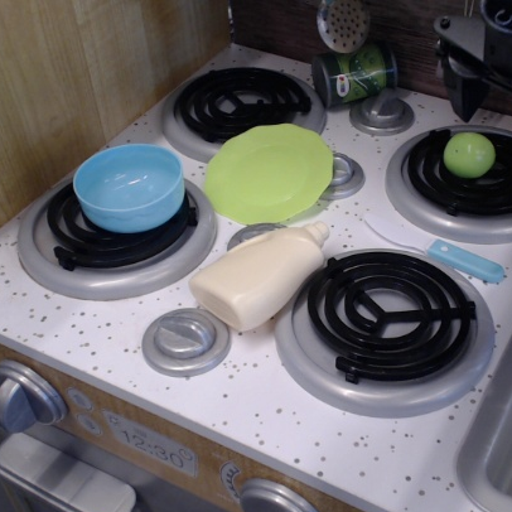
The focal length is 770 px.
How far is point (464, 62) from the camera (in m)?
0.448
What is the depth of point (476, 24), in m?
0.434
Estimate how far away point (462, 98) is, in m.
0.477
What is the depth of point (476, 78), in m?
0.477
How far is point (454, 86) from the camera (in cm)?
46.2
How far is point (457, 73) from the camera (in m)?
0.448
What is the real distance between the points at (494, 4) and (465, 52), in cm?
6.7
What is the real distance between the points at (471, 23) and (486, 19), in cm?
5.5
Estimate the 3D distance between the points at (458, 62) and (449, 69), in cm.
0.7
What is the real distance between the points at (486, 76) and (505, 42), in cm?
5.2
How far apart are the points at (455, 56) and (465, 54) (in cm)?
0.7
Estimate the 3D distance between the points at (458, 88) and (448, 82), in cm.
0.7
